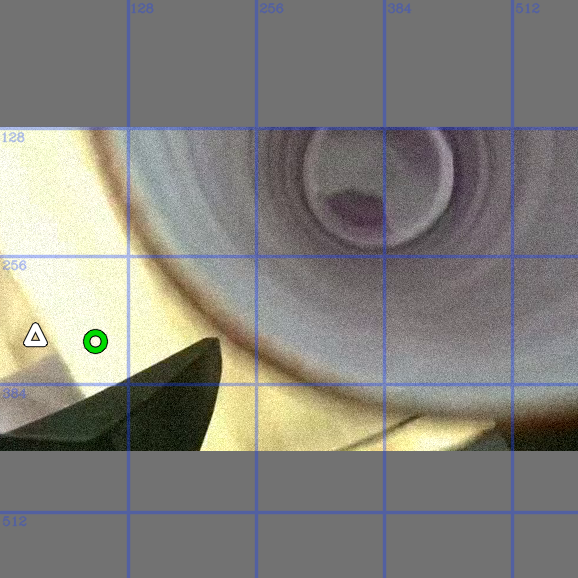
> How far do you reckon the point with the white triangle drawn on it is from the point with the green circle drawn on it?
Best guess: 20.3 cm.
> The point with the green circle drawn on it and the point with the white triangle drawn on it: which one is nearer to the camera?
the point with the green circle drawn on it
